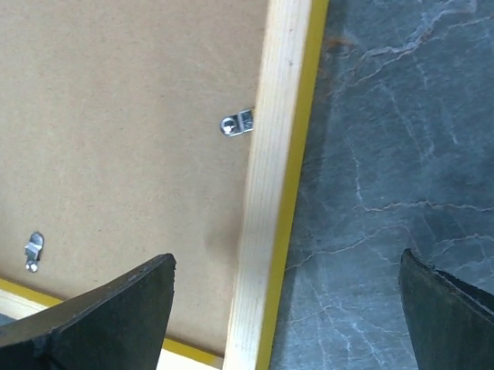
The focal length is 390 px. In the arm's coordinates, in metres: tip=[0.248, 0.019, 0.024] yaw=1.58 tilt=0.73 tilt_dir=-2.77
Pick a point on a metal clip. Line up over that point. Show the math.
Metal clip: at (33, 247)
Where the gripper would land: (299, 248)
Error right in the picture ≈ -0.148 m
Error up in the picture ≈ -0.012 m
Picture right, in the arm's axes = (cos(yaw), sin(yaw)) = (cos(1.58), sin(1.58)) = (-0.009, 1.000)
Picture up, in the arm's axes = (-sin(yaw), cos(yaw)) = (-1.000, -0.009)
Move = error right * picture right + error up * picture up = -0.148 * (-0.009, 1.000) + (-0.012) * (-1.000, -0.009) = (0.013, -0.148) m
Goal = tip + move = (0.248, 0.019) + (0.013, -0.148) = (0.261, -0.129) m
Distance to move = sqrt(0.013^2 + (-0.148)^2) = 0.149 m
Lined up already (within 0.02 m)? 0.149 >= 0.02, so no
